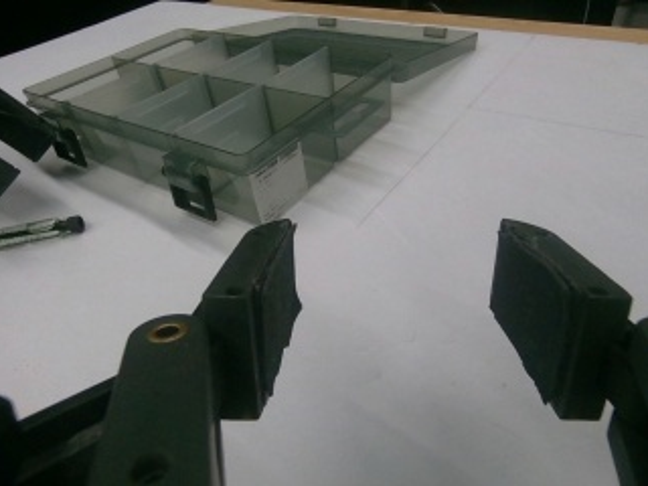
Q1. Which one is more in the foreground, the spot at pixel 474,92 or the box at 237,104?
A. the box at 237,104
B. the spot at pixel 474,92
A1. A. the box at 237,104

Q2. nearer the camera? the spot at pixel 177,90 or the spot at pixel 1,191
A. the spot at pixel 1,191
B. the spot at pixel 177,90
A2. A. the spot at pixel 1,191

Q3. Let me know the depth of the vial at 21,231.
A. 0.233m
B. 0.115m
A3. A. 0.233m

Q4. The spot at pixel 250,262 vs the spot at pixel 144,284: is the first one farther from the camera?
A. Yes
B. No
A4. B. No

